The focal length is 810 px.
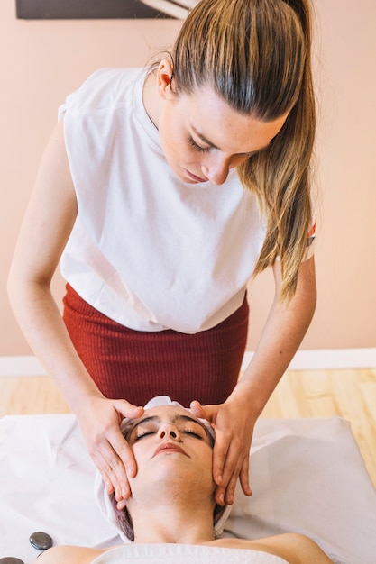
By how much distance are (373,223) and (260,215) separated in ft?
5.76

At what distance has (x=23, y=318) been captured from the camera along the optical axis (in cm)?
166

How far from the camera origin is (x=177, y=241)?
5.72 feet

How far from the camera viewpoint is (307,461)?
203 centimetres

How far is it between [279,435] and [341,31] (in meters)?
1.64

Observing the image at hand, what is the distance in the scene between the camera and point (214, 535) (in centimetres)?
176

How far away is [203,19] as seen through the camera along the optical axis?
1.28 m

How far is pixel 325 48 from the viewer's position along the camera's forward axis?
3.02 metres

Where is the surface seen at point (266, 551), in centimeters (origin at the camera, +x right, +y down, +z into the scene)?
(15, 50, 152)

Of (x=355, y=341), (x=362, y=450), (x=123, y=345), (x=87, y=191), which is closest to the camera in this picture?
(x=87, y=191)

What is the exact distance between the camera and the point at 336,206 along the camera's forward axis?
128 inches

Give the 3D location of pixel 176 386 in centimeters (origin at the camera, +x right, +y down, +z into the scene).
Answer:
(-3, 26, 203)

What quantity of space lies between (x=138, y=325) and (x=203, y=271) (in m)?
0.24

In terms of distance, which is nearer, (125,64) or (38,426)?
(38,426)

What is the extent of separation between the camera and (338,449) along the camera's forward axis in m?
2.08

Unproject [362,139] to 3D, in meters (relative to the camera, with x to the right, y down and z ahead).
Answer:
(0.68, -0.56, 3.15)

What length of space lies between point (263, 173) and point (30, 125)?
1.76 metres

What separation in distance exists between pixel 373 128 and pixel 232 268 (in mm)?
1594

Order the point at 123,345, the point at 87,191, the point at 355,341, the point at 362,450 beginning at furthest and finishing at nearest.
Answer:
the point at 355,341
the point at 362,450
the point at 123,345
the point at 87,191

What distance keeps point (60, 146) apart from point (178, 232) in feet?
1.05

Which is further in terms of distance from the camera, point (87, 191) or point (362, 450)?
point (362, 450)

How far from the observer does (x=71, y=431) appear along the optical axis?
2096mm

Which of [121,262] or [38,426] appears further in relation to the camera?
[38,426]
